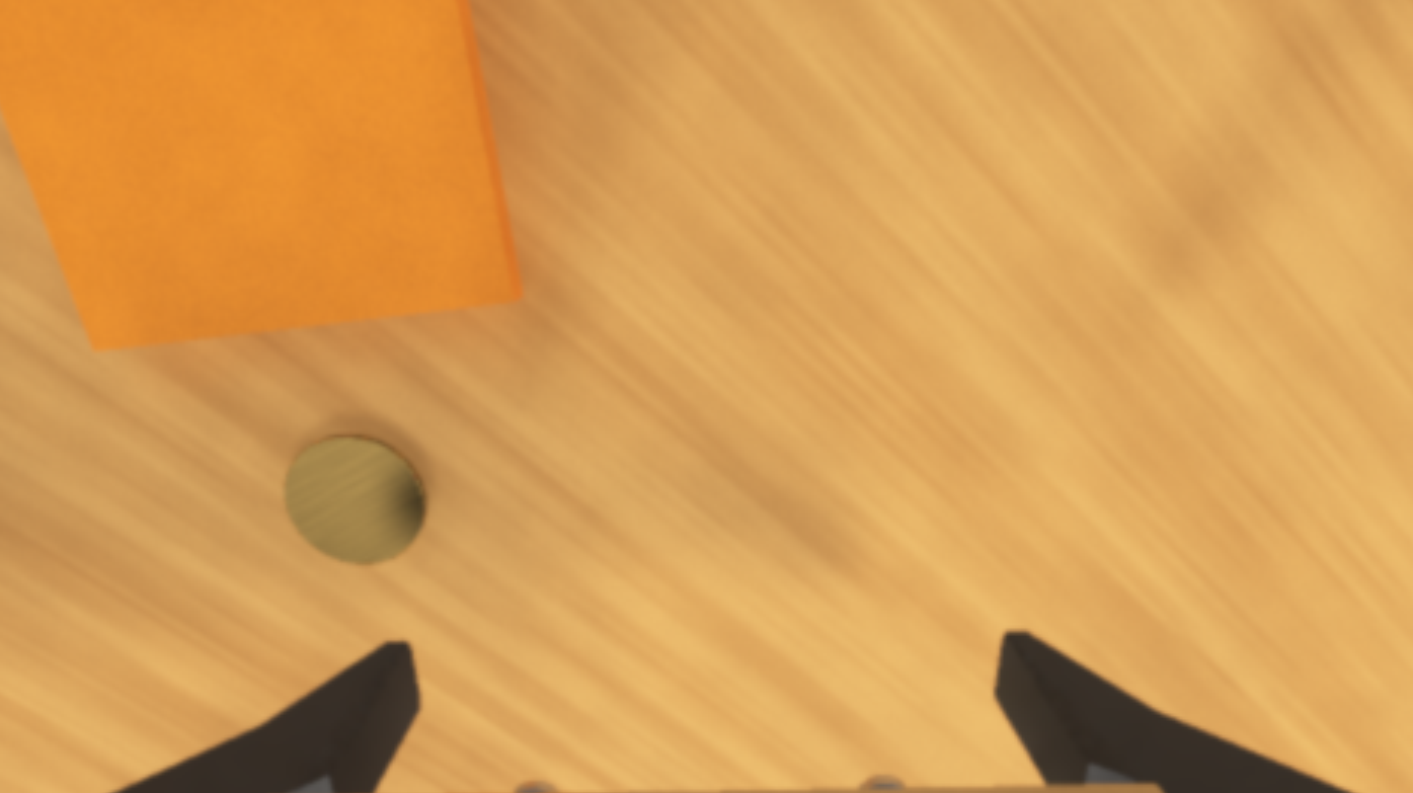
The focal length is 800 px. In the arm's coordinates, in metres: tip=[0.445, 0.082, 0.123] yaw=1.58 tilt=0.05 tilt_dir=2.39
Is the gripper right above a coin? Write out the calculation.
Coin: pixel (357, 499)
Going straight down, the gripper lands at: (701, 594)
Offset right in the image ≈ -0.062 m
Offset up in the image ≈ 0.023 m
Image right, in the arm's axes = (cos(yaw), sin(yaw)) = (cos(1.58), sin(1.58)) = (-0.009, 1.000)
Image up, in the arm's axes = (-sin(yaw), cos(yaw)) = (-1.000, -0.009)
Move = offset right * image right + offset up * image up = -0.062 * (-0.009, 1.000) + 0.023 * (-1.000, -0.009) = (-0.022, -0.062) m
New position = tip + move = (0.445, 0.082) + (-0.022, -0.062) = (0.423, 0.020) m
Length of the move = sqrt((-0.022)^2 + (-0.062)^2) = 0.066 m
Lined up (within 0.02 m)? 0.066 >= 0.02, so no
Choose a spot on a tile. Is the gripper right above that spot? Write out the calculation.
Tile: pixel (229, 53)
Going straight down, the gripper lands at: (701, 594)
Offset right in the image ≈ -0.064 m
Offset up in the image ≈ 0.092 m
Image right, in the arm's axes = (cos(yaw), sin(yaw)) = (cos(1.58), sin(1.58)) = (-0.009, 1.000)
Image up, in the arm's axes = (-sin(yaw), cos(yaw)) = (-1.000, -0.009)
Move = offset right * image right + offset up * image up = -0.064 * (-0.009, 1.000) + 0.092 * (-1.000, -0.009) = (-0.091, -0.065) m
New position = tip + move = (0.445, 0.082) + (-0.091, -0.065) = (0.354, 0.017) m
Length of the move = sqrt((-0.091)^2 + (-0.065)^2) = 0.112 m
Lined up (within 0.02 m)? 0.112 >= 0.02, so no
